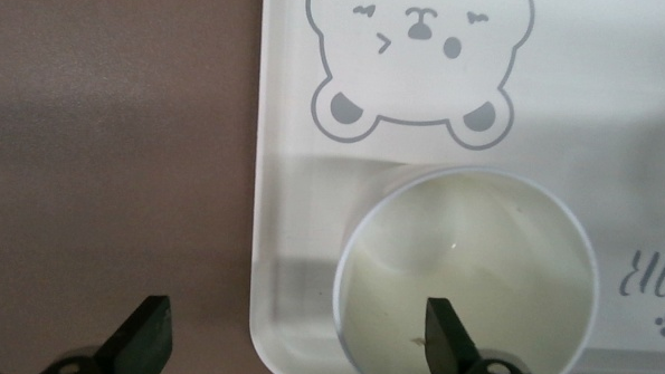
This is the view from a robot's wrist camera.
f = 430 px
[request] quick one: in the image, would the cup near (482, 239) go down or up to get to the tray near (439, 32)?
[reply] up
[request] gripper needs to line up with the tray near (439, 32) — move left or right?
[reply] right
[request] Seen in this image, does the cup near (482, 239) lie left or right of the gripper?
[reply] right
